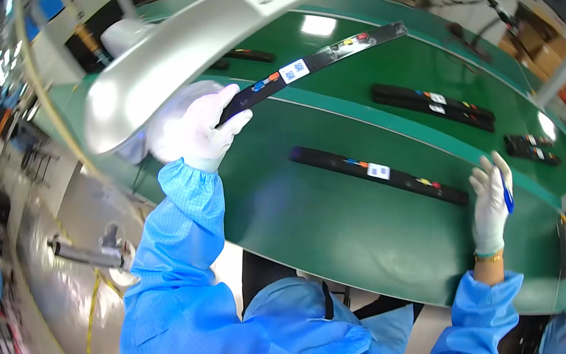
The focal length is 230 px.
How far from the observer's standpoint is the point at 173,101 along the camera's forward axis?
0.425 metres

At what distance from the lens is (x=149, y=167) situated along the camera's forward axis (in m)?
0.445

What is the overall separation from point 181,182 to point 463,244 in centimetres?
47.9

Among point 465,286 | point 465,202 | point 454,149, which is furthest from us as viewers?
point 454,149

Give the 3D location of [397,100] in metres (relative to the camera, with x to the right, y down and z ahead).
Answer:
(0.240, -0.164, 0.417)

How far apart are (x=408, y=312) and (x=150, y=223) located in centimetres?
64.8

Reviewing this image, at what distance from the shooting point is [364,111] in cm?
41.4

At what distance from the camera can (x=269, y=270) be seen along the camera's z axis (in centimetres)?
58.0

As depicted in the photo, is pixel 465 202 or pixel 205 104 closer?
pixel 205 104

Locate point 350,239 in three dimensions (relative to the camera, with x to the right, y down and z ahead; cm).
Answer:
(10.3, 9.7, 33.1)

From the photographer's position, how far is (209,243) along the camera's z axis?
34.3cm

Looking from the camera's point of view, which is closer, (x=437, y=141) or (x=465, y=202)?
(x=465, y=202)

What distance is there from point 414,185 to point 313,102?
0.833 ft

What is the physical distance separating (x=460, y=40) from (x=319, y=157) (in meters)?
0.774

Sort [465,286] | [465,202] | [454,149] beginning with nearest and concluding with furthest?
1. [465,286]
2. [465,202]
3. [454,149]

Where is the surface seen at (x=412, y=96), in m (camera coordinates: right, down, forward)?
(0.272, -0.175, 0.404)

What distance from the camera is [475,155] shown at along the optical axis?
34.1 centimetres

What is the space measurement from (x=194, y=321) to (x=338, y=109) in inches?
16.35

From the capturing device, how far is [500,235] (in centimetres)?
22.6

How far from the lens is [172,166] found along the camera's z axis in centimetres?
30.5

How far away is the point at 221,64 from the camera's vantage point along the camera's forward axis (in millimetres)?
511

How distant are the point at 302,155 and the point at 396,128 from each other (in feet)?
0.622

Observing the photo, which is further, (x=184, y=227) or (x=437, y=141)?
(x=437, y=141)
